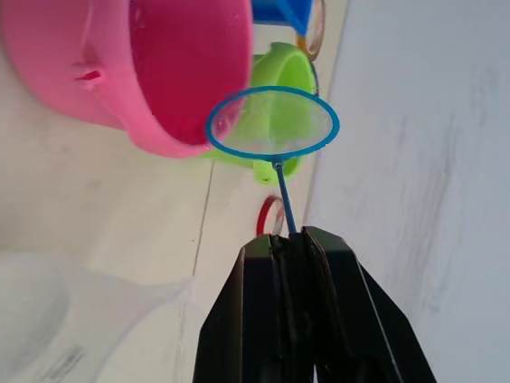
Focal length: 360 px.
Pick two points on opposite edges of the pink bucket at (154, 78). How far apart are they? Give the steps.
True size ≈ 12.5 cm
Edge pixels: (22, 78), (250, 78)
Size in the image = 250 − 22 = 228 px
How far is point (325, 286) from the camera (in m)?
0.066
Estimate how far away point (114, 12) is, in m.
0.122
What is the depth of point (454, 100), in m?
0.674
